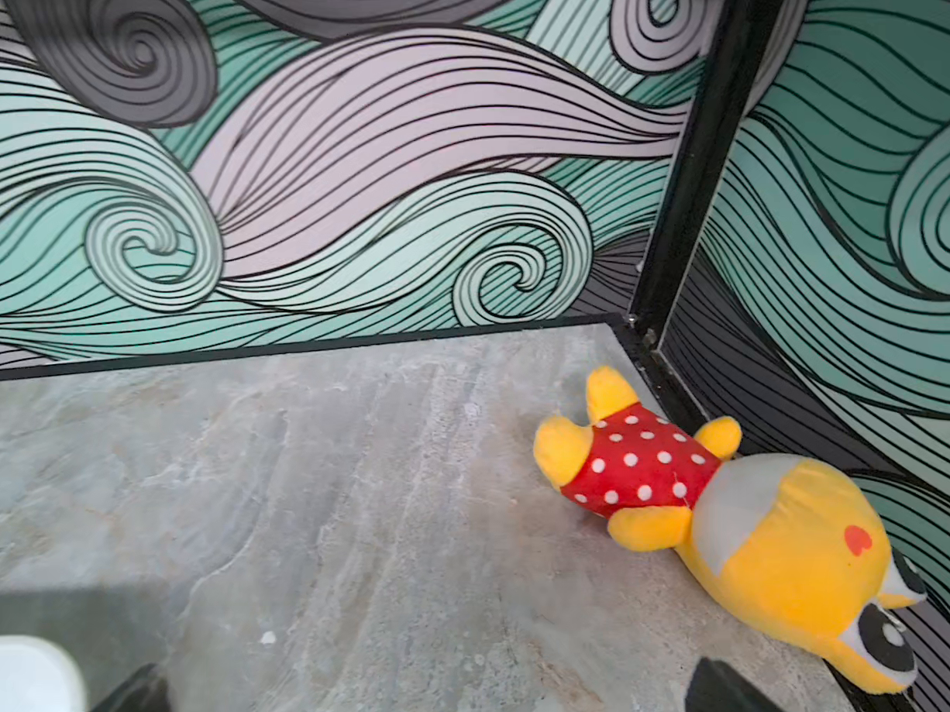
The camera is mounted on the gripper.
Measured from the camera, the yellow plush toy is 27.9 cm away.
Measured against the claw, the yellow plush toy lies right.
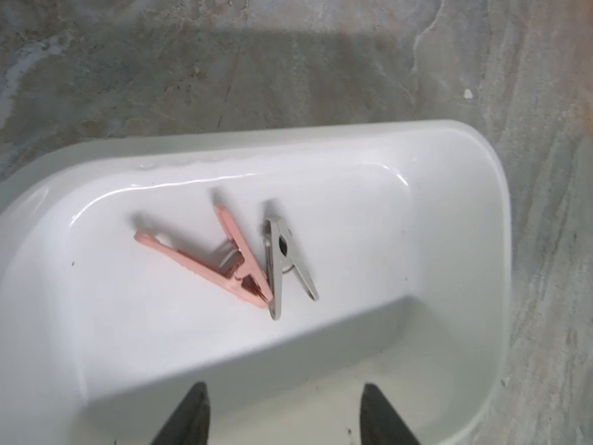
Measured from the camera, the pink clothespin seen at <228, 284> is 18.6 cm away.
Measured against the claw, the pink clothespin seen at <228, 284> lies left.
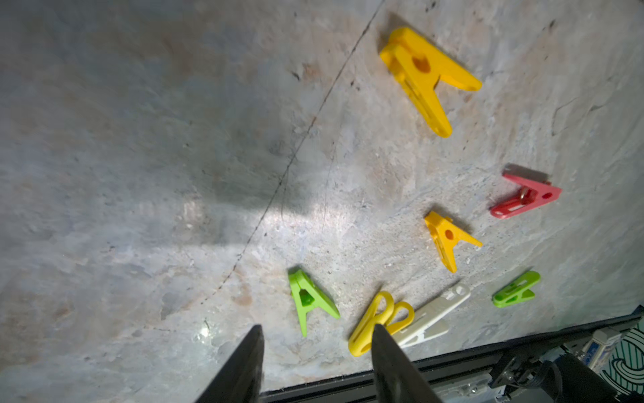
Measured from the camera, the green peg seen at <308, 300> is 14.9 cm away.
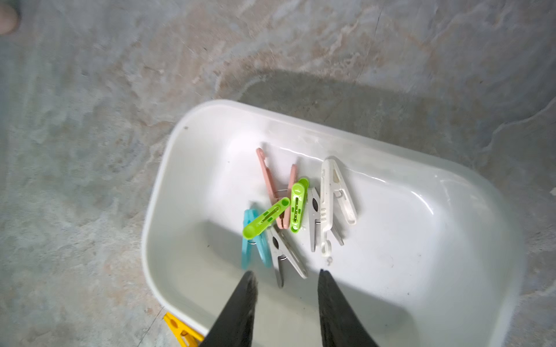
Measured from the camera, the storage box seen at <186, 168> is 18.4 cm away.
